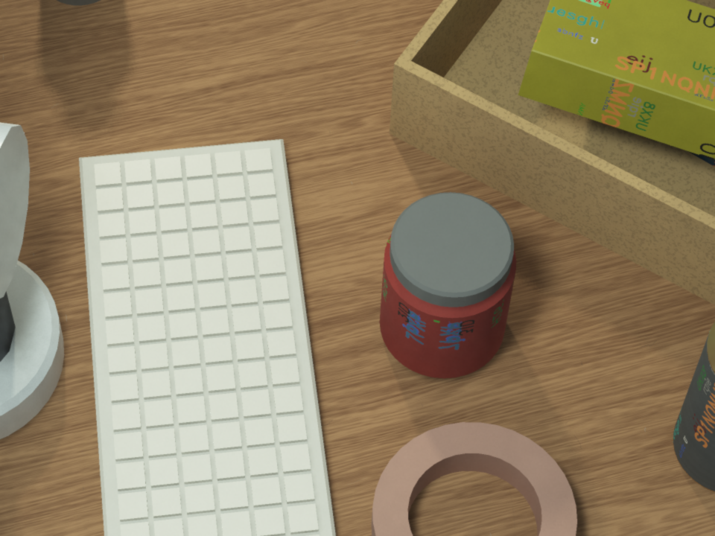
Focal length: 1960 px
Say the depth of the keyboard at x=202, y=345.
A) 77.6 cm B) 117.1 cm
B
Report the depth value at the jar at x=447, y=285.
A) 224.5 cm B) 109.7 cm C) 157.0 cm
B
How far into the scene is the surface at x=32, y=285, counting from the camera?
A) 73.2 cm B) 185.5 cm C) 116.5 cm D) 45.9 cm
C
How far off is the surface at x=567, y=175 from whoever took this picture?
A) 119.3 cm B) 76.9 cm C) 49.6 cm
A
How far would I have to move to get from the surface at x=585, y=29 to the jar at x=447, y=285 in a straight line?
A) 20.5 cm B) 10.8 cm
A
If I'm looking through this camera, how far away is the surface at x=585, y=29?
A) 312.2 cm B) 193.3 cm C) 119.6 cm
C
Checking: how far is the surface at x=32, y=285 from the keyboard at x=202, y=345?
A) 21.9 cm B) 91.7 cm C) 44.8 cm D) 10.7 cm
D
What's the range from the camera to the surface at x=246, y=482?
A) 112.5 cm B) 500.6 cm C) 1055.9 cm D) 237.4 cm
A
